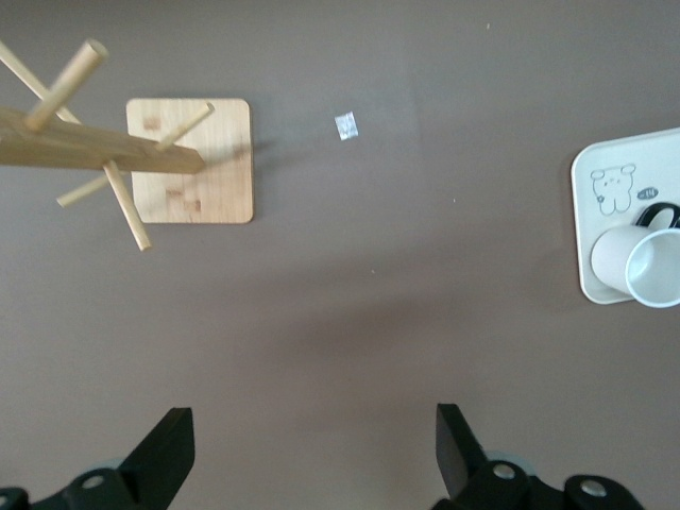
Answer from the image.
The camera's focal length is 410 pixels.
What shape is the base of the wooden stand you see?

It is a square with rounded corners.

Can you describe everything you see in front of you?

I see a grey surface with a wooden rack at the upper left, which has a square base and several pegs sticking out of its post. At the right, a white mug with a black handle lies on a white tray decorated with a cartoon animal, and a small pale scrap sits near the top middle. Two black gripper fingers reach in from the bottom of the view.

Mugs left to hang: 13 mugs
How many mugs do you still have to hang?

13 mugs

Compare the depth of the spot at pixel <20, 128> and the tray near <596, 219>. Which is farther?

tray near <596, 219>

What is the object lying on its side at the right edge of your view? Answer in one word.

Mug

